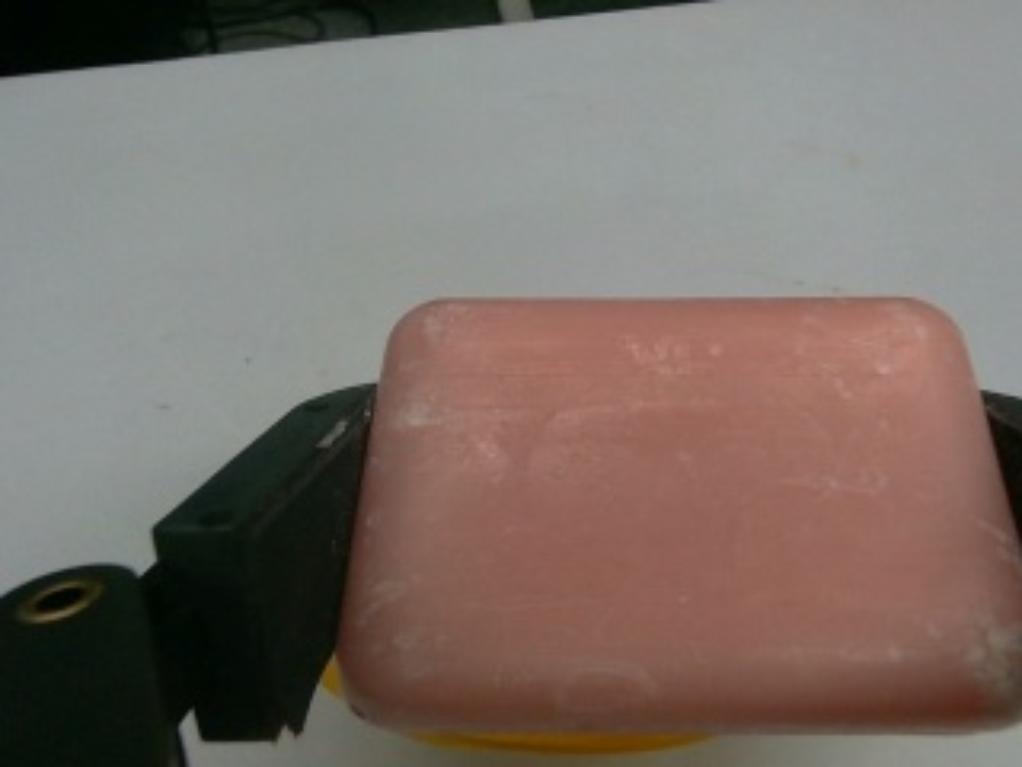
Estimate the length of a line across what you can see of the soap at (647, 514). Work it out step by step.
Physical span ≈ 7.1 cm
Opposite edges: (359, 514), (1007, 514)
Span in the image = 1007 - 359 = 648 px
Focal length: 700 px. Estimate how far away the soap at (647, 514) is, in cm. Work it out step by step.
Depth = focal length × physical span / span in the image = 700 × 7.1 / 648 = 7.7 cm
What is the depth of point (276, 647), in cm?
6.6
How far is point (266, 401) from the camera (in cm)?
21.0
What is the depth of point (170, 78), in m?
0.288
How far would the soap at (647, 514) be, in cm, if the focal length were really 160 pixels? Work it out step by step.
Depth = focal length × physical span / span in the image = 160 × 7.1 / 648 = 1.8 cm
